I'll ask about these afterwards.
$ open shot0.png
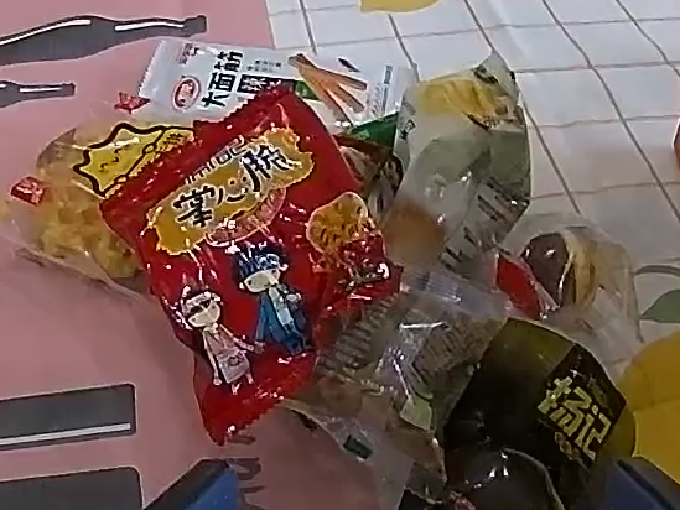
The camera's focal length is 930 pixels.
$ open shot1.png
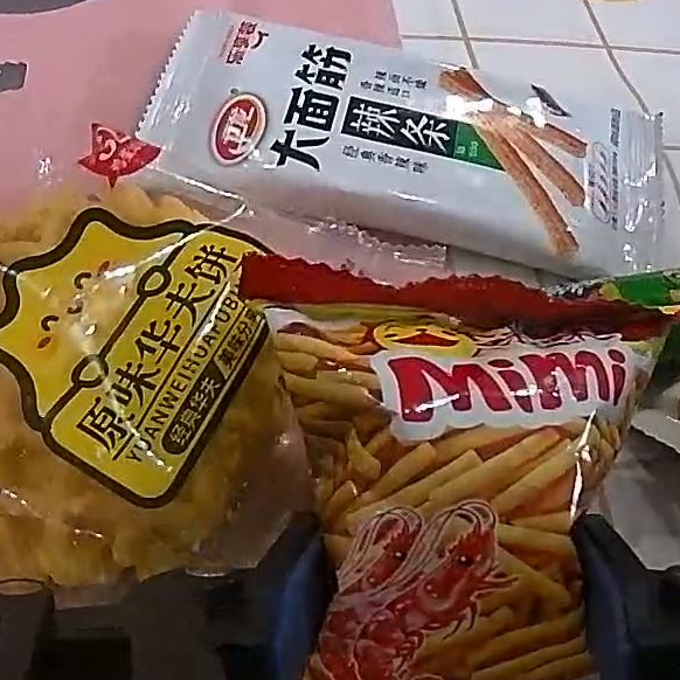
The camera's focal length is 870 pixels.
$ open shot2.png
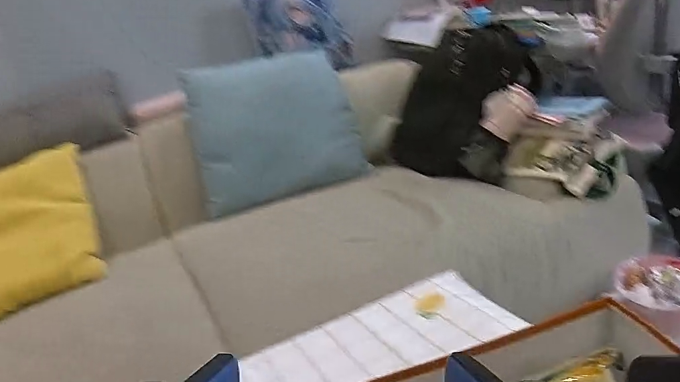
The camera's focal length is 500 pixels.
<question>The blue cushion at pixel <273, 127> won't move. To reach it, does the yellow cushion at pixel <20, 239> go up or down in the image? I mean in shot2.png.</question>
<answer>up</answer>
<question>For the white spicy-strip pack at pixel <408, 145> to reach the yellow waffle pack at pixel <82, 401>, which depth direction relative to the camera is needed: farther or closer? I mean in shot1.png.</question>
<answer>closer</answer>
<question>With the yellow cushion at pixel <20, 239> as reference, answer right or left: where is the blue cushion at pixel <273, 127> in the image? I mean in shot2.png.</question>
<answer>right</answer>
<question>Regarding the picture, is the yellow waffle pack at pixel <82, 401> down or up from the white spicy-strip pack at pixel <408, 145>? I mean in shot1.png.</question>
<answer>down</answer>
